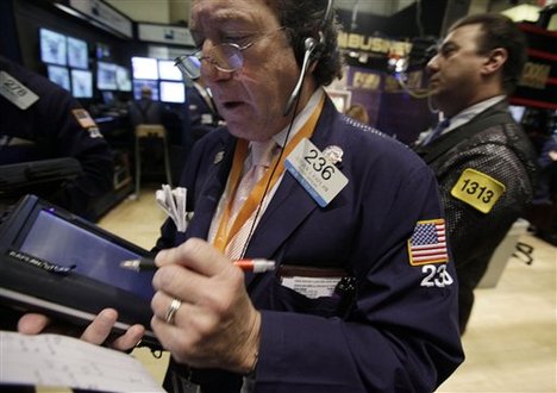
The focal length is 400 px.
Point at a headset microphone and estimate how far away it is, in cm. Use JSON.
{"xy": [302, 74], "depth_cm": 55.6}
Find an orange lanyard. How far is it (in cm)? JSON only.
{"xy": [260, 185], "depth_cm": 60.6}
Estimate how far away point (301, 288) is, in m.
0.545
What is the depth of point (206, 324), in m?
0.384
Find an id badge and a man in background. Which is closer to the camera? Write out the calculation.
Id badge: at (315, 173), depth: about 56.8 cm
Man in background: at (477, 143), depth: about 91.3 cm
Comparison: 56.8 < 91.3
Closer to the camera: id badge
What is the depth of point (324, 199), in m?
0.550
